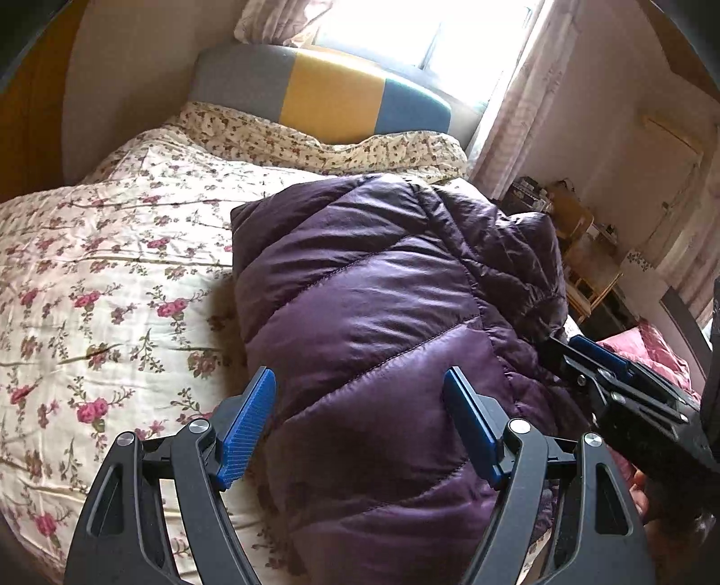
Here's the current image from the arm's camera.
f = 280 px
(1) From the camera's point of view, is the point at x=179, y=352 more than 8.3 centimetres away? Reply YES or NO.
Solution: YES
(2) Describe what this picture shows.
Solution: A gripper with blue pads is positioned over a folded, dark purple quilted item lying on a bed with floral bedding, near a bright window.
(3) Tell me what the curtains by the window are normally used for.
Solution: Blocking light and giving privacy
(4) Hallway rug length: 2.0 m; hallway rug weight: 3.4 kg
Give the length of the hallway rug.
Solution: 2.0 m
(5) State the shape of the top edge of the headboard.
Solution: Gently curved
(6) Where along the depth axis is the point at x=465, y=530, counting from the camera? (Unit: centimeters)
Solution: 7.7
(7) For this photo, is the point at x=531, y=110 or the striped headboard at x=323, y=94 closer to the camera?
Solution: striped headboard at x=323, y=94
(8) I want the one farther from the camera, the point at x=264, y=290 or the point at x=184, y=487.
Solution: point at x=264, y=290
